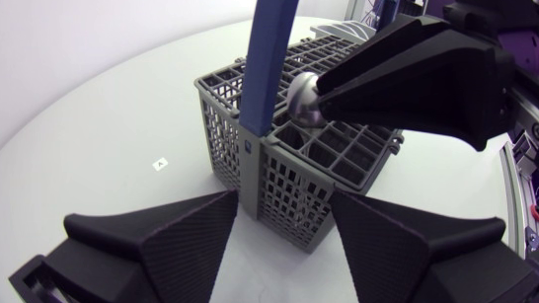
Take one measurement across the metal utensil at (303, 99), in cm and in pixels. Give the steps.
Actual size ≈ 3.2 cm
Endpoints: (300, 74), (308, 126)
Size in pixels = √((308 - 300)² + (126 - 74)²) = 53 px
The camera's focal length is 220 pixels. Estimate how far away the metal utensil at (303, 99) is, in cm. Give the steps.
Distance from the camera = focal length · actual size / size in pixels = 220 · 3.2 / 53 = 13.3 cm
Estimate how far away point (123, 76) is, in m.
0.37
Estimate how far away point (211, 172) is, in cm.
24.6
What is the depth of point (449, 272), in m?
0.03
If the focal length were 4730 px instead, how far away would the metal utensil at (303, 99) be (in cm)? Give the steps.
Distance from the camera = focal length · actual size / size in pixels = 4730 · 3.2 / 53 = 285.6 cm
